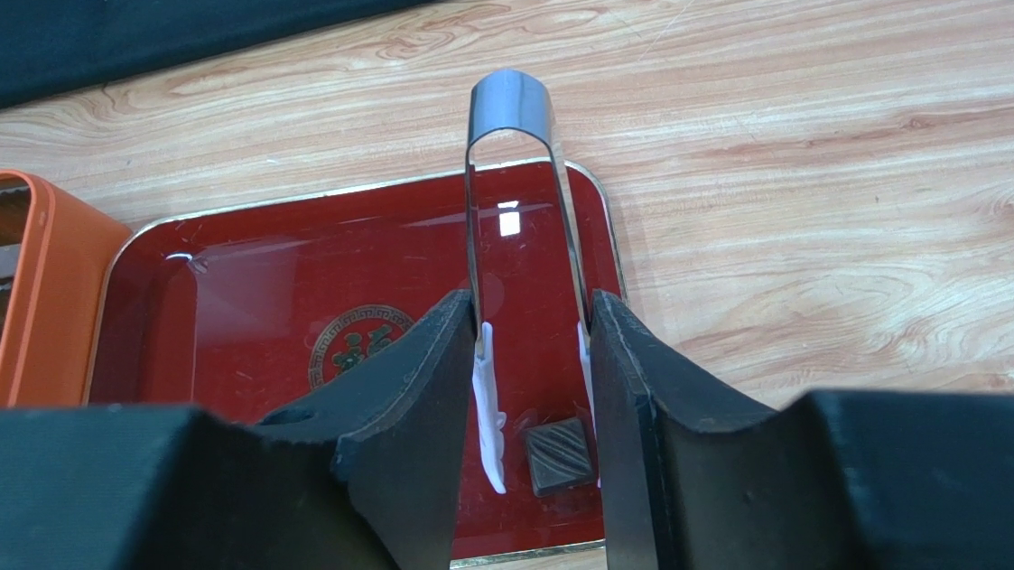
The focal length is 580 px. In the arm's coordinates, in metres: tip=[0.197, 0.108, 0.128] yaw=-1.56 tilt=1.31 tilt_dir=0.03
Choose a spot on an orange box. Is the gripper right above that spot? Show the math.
Orange box: pixel (70, 237)
Going straight down, the gripper lands at: (556, 392)
Gap right in the picture ≈ -0.212 m
Gap up in the picture ≈ 0.063 m
Picture right, in the arm's axes = (cos(yaw), sin(yaw)) = (cos(-1.56), sin(-1.56)) = (0.011, -1.000)
Picture up, in the arm's axes = (-sin(yaw), cos(yaw)) = (1.000, 0.011)
Move = gap right × picture right + gap up × picture up = -0.212 × (0.011, -1.000) + 0.063 × (1.000, 0.011) = (0.061, 0.213) m
Goal = tip + move = (0.197, 0.108) + (0.061, 0.213) = (0.258, 0.321) m
Distance to move = √(0.061² + 0.213²) = 0.222 m
Lined up (within 0.02 m)? 0.222 ≥ 0.02, so no
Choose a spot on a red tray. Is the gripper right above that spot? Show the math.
Red tray: pixel (263, 293)
Going straight down, the gripper lands at: (556, 392)
Gap right in the picture ≈ -0.141 m
Gap up in the picture ≈ 0.050 m
Picture right, in the arm's axes = (cos(yaw), sin(yaw)) = (cos(-1.56), sin(-1.56)) = (0.011, -1.000)
Picture up, in the arm's axes = (-sin(yaw), cos(yaw)) = (1.000, 0.011)
Move = gap right × picture right + gap up × picture up = -0.141 × (0.011, -1.000) + 0.050 × (1.000, 0.011) = (0.048, 0.142) m
Goal = tip + move = (0.197, 0.108) + (0.048, 0.142) = (0.245, 0.250) m
Distance to move = √(0.048² + 0.142²) = 0.150 m
Lined up (within 0.02 m)? 0.150 ≥ 0.02, so no
